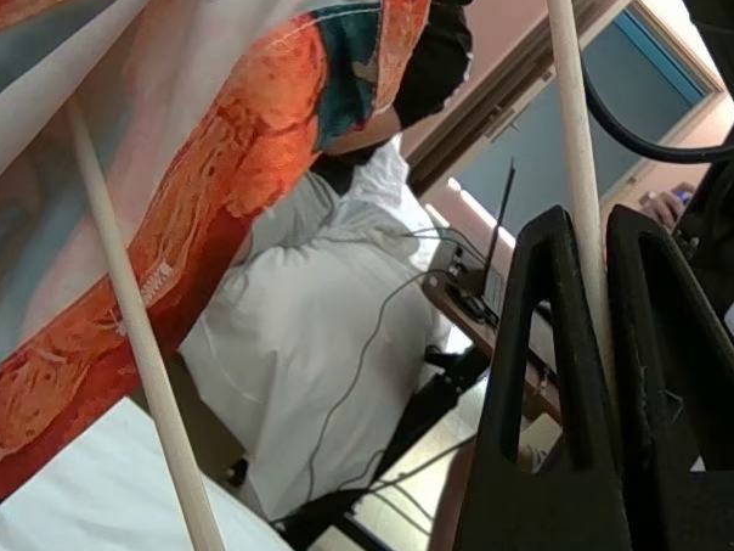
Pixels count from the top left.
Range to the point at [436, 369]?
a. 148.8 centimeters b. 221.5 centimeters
a. 148.8 centimeters
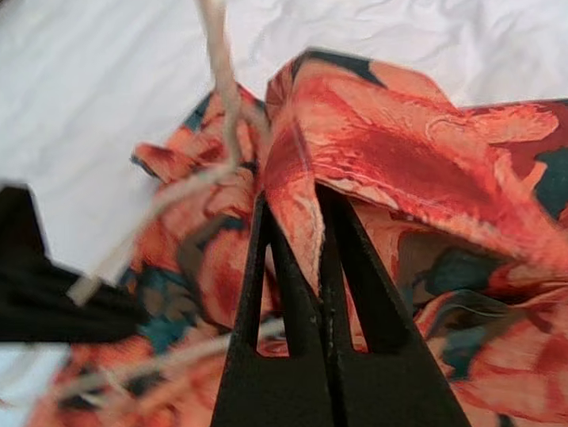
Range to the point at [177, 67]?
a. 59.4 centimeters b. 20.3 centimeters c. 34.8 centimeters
a. 59.4 centimeters
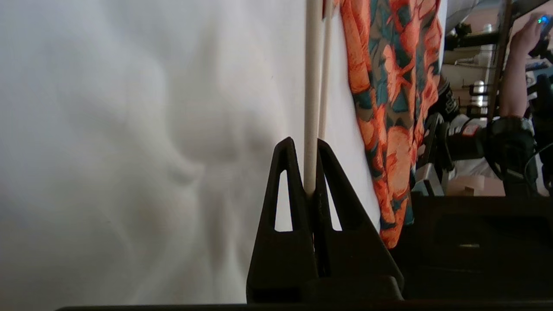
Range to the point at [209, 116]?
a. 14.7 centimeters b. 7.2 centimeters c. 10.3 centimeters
c. 10.3 centimeters
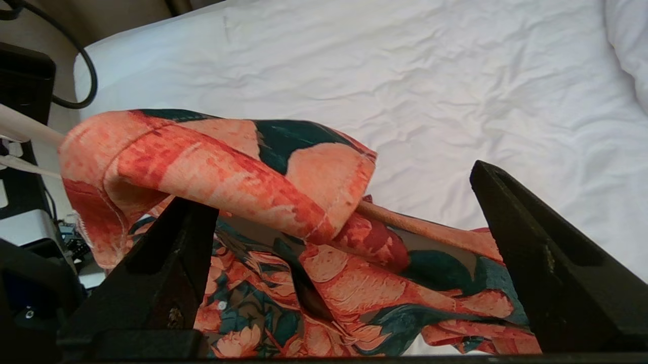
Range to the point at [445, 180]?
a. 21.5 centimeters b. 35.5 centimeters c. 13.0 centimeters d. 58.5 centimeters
d. 58.5 centimeters
